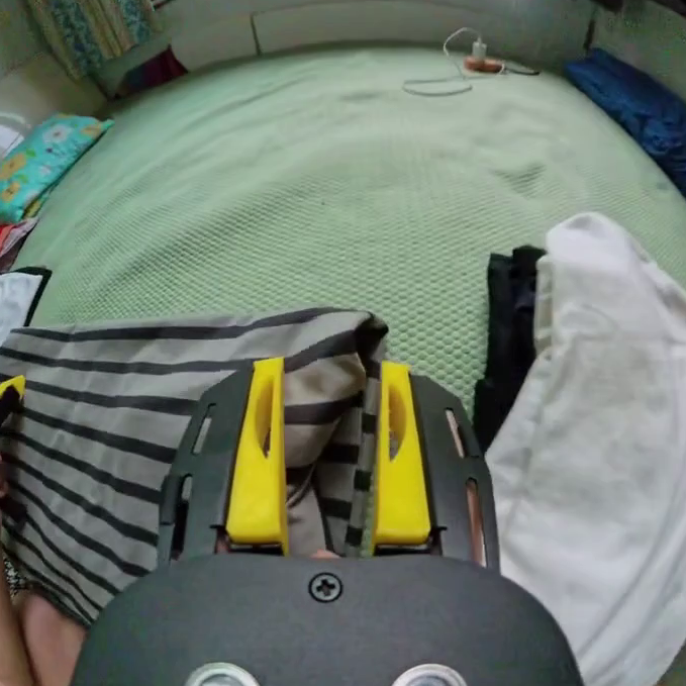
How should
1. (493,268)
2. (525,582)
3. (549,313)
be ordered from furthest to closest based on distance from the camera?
(493,268), (549,313), (525,582)

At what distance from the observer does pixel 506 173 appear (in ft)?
1.117

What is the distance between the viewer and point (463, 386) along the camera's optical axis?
0.724 ft

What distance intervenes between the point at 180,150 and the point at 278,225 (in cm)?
42.3

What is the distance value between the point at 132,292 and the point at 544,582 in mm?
490

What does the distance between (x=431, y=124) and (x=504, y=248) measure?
327 mm

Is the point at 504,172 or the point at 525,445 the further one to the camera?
the point at 504,172

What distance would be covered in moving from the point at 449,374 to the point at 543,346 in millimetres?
92

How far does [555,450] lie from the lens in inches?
4.52

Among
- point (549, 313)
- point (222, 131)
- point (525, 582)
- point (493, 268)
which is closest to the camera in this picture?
point (525, 582)

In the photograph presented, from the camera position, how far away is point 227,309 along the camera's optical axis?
0.286 metres

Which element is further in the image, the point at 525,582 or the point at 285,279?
the point at 285,279

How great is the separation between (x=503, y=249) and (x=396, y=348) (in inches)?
6.81

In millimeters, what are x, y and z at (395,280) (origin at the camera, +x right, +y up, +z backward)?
(51, 61, -271)

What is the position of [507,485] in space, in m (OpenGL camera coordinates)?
(0.092, -0.076, -0.129)

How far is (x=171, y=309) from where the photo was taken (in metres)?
0.299

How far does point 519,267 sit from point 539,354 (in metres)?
0.113

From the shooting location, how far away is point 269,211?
337 millimetres

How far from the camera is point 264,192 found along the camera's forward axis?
35.6cm

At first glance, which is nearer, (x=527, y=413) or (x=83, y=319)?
(x=527, y=413)

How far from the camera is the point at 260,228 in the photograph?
32.8 cm

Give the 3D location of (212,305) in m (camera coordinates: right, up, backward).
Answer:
(-0.142, 0.043, -0.291)

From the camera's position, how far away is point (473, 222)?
29.7 cm
